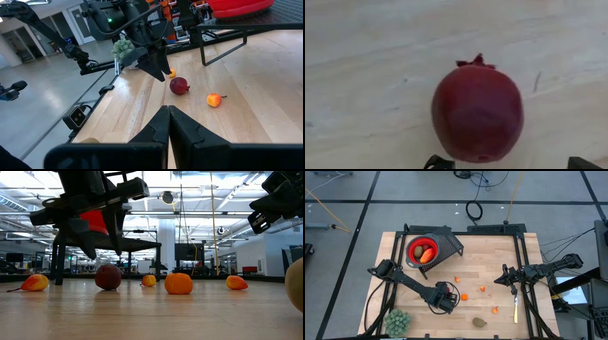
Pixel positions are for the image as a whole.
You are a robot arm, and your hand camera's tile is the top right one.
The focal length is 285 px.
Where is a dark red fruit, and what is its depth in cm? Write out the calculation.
Location: (478, 115)
Edge pixels: (439, 82), (513, 145)
Size in the image = sqrt((513 - 439)**2 + (145 - 82)**2) = 97 px
Actual size ~ 4.6 cm
Depth = focal length * actual size / size in the image = 285 * 4.6 / 97 = 13.5 cm
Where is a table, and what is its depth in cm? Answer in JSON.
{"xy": [307, 62], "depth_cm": 15.5}
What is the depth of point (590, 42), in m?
0.180
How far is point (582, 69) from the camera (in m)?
0.179
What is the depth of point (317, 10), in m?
0.157
